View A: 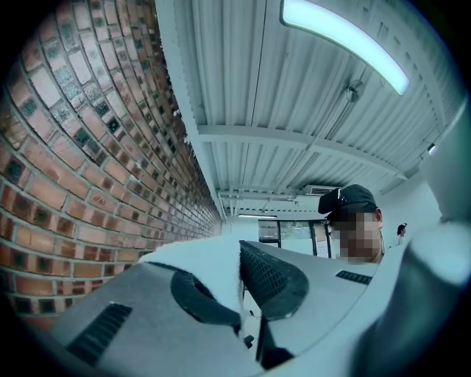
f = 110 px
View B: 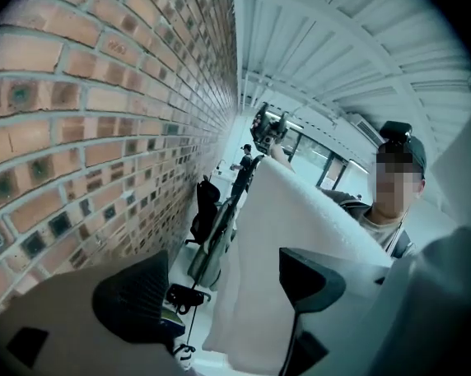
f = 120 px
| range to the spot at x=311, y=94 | 1.75 metres. |
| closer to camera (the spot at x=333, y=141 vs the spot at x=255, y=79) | The spot at x=255, y=79. |
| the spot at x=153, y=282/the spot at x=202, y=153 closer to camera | The spot at x=153, y=282. |
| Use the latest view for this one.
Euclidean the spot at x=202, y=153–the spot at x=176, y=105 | 0.73 metres. |
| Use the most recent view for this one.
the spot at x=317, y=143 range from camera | 4.04 metres. |
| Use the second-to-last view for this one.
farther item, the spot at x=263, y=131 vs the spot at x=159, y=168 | The spot at x=263, y=131. |
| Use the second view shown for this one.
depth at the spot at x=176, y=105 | 0.43 metres. |
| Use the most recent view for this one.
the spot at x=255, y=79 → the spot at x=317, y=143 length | 3.57 metres. |
